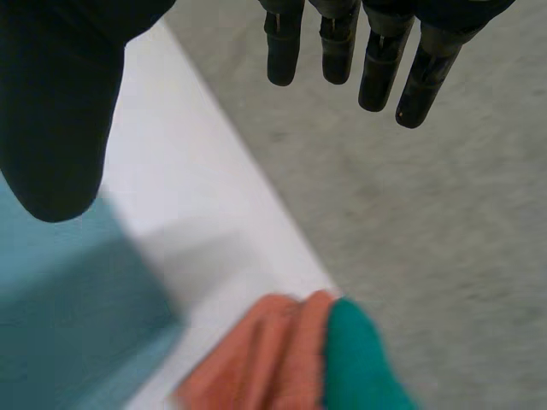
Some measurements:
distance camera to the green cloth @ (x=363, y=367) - 27 cm
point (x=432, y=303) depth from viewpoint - 61 cm
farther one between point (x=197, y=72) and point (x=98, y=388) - point (x=197, y=72)
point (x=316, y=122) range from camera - 62 cm
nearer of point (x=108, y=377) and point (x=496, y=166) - point (x=108, y=377)
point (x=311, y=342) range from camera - 30 cm
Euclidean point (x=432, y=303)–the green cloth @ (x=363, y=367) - 40 cm
